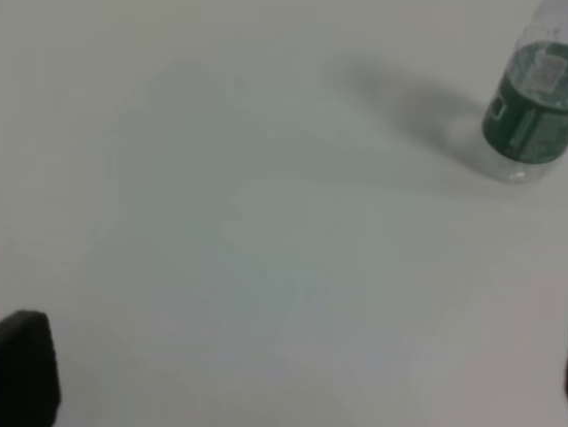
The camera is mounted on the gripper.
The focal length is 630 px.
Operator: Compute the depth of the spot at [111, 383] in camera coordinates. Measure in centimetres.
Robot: 30.8 cm
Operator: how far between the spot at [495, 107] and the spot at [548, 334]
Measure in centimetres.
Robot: 13.3 cm
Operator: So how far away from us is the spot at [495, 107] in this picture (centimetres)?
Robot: 37.8 cm
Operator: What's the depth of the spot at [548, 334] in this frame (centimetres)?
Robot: 33.8 cm
